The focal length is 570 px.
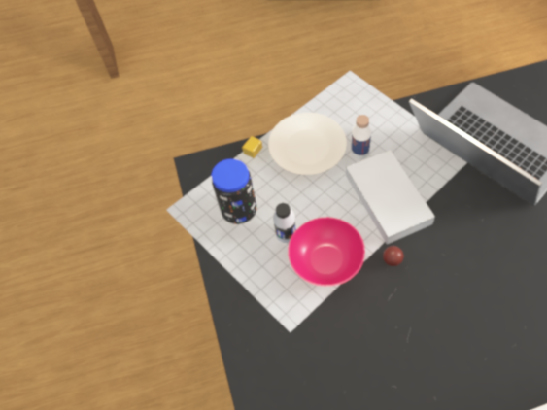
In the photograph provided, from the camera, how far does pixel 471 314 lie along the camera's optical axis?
1133 millimetres

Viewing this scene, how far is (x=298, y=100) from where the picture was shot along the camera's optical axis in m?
2.42

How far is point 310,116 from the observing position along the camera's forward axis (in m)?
1.41

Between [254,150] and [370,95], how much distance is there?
1.130 ft

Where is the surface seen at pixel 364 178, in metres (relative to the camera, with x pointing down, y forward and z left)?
(-0.060, 1.281, -0.206)

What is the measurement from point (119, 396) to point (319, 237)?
0.98 metres

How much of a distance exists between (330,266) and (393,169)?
0.27 m

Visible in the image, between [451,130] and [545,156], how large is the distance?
309 mm

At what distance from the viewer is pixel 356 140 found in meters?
1.30

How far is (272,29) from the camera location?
2656 mm

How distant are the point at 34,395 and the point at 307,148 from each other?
1199 millimetres

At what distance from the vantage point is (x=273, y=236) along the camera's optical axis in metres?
1.26

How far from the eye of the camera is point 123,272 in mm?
2071

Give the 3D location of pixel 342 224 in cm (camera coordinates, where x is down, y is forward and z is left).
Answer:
(4.3, 122.0, -14.8)

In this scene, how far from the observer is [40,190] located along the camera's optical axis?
7.483 ft

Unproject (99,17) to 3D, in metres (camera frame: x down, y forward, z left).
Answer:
(-0.780, 2.470, 0.719)

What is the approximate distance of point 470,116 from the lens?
1379mm

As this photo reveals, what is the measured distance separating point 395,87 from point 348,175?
4.074 feet
